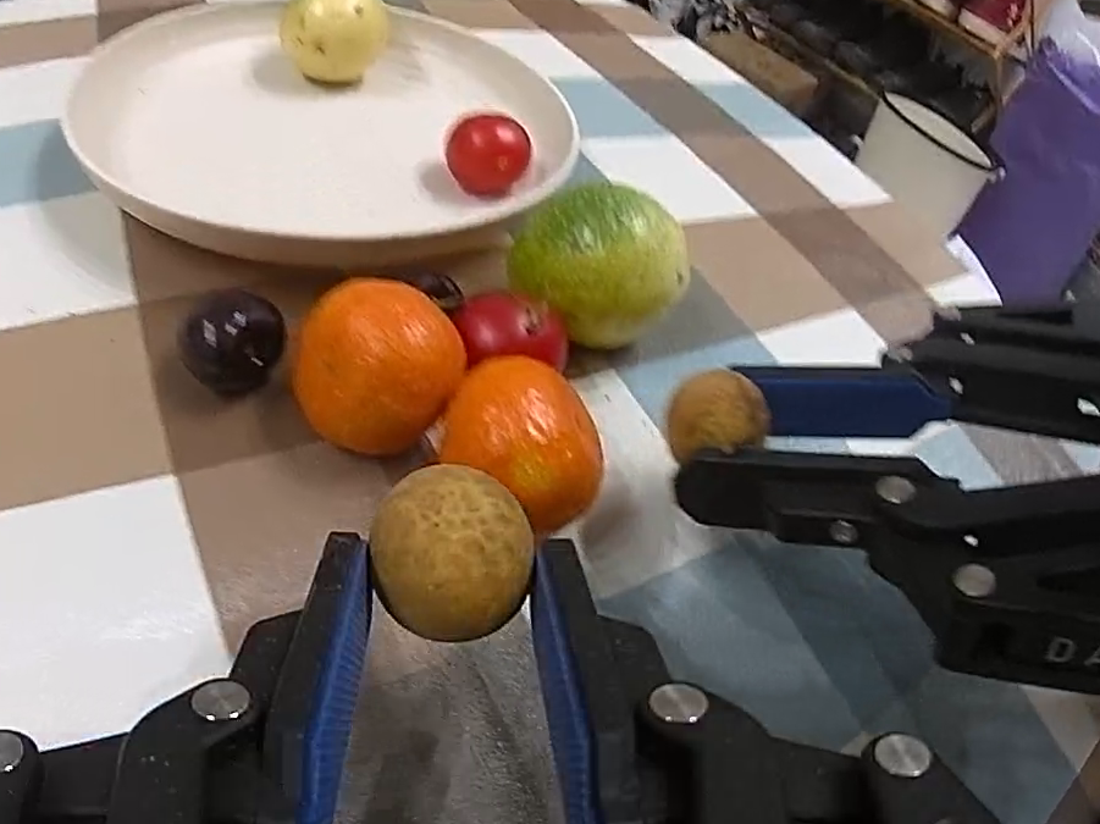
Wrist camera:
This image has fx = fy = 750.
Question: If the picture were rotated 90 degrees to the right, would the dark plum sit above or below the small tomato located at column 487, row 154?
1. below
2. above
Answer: 2. above

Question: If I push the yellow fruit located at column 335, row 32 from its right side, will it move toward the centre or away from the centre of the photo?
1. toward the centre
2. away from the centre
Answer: 2. away from the centre

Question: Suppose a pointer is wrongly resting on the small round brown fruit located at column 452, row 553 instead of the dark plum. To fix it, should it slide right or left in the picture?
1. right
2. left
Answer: 2. left

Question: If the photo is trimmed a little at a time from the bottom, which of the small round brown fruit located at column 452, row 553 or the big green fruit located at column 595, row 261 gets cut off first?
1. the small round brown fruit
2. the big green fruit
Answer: 1. the small round brown fruit

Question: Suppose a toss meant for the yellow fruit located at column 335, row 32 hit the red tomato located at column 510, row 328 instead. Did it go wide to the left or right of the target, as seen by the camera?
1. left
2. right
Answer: 2. right

